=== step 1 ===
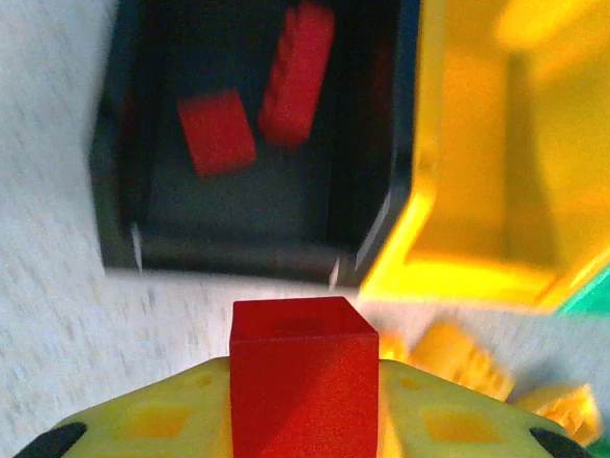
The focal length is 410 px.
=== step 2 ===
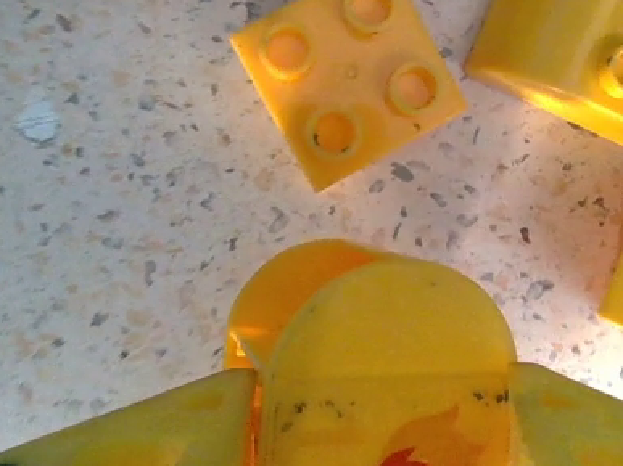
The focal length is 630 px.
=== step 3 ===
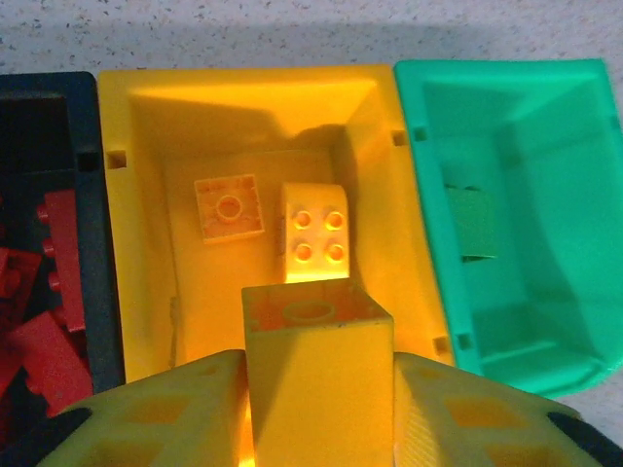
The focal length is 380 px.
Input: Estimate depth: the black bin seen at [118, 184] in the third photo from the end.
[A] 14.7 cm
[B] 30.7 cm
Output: [A]
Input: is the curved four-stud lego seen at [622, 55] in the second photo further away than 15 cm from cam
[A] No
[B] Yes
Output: [A]
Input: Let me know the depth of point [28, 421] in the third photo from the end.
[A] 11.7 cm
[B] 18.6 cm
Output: [B]
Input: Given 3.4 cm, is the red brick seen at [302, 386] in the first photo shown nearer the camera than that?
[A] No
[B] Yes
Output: [A]
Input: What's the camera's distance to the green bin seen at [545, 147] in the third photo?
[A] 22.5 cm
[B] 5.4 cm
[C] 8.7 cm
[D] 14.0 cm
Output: [A]
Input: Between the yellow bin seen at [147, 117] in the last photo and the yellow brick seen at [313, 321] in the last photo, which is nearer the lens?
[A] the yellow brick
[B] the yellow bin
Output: [A]
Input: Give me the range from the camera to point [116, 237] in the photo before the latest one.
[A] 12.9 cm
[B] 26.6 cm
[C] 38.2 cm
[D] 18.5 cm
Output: [A]
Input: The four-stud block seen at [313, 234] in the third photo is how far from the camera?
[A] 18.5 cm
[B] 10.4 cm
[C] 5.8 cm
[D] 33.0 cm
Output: [A]
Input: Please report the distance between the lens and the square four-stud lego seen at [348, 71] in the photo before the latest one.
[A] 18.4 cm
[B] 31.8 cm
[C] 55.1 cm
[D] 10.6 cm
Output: [D]
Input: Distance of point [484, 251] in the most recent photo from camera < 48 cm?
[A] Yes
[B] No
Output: [A]
